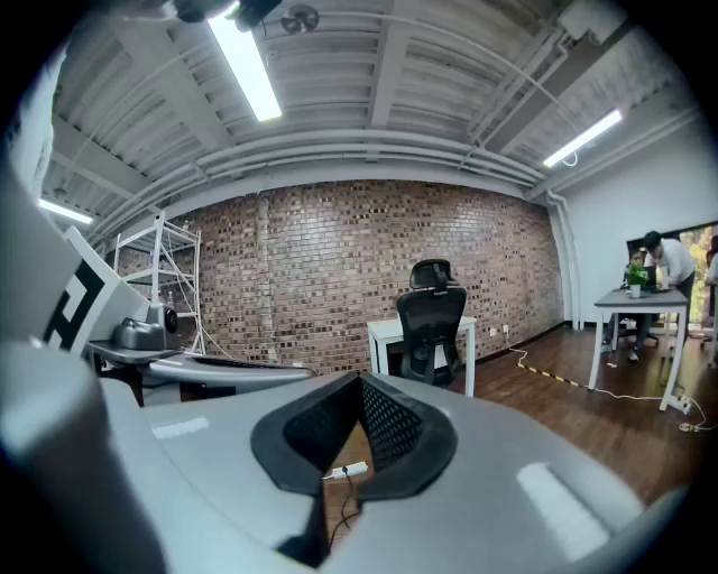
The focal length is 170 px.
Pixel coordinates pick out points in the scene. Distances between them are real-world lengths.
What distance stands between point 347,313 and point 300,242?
0.86 meters

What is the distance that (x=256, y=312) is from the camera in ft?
5.05

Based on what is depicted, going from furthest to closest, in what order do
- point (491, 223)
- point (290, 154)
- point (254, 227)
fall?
1. point (491, 223)
2. point (254, 227)
3. point (290, 154)

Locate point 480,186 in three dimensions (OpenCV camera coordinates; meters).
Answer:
(1.710, -1.446, 1.904)

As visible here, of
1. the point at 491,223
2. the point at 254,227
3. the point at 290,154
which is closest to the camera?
the point at 290,154

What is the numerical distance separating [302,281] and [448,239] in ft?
5.52

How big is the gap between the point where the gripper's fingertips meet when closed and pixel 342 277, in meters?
1.56

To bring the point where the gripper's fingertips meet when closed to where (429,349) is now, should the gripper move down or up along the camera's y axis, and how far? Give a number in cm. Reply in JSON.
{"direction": "down", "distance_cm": 36.3}

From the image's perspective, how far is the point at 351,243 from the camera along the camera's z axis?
66.29 inches

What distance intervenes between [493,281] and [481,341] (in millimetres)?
758

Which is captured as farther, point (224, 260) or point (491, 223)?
point (491, 223)

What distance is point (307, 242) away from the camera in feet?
5.39

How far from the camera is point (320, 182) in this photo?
1701mm

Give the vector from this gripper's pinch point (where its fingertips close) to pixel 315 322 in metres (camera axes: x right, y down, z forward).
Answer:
(-0.441, 0.292, 1.490)

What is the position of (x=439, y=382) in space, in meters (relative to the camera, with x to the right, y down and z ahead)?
(0.531, 0.656, 1.001)

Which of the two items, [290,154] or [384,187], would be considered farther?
[384,187]

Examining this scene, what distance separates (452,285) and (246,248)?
195.7cm

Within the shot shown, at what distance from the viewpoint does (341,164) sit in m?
1.73

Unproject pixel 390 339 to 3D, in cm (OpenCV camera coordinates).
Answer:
(19.4, 34.3, 107.3)

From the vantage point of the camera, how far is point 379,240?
1.72 metres

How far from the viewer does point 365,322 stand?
64.66 inches

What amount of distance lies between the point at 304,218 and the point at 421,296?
1417 mm

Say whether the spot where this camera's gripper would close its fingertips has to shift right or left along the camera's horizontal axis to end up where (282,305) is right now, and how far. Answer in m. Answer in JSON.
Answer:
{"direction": "left", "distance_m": 0.781}

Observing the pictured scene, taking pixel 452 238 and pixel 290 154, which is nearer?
pixel 290 154

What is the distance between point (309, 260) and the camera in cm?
163.3

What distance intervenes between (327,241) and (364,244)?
0.38 m

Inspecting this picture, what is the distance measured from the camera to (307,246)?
164.0 centimetres
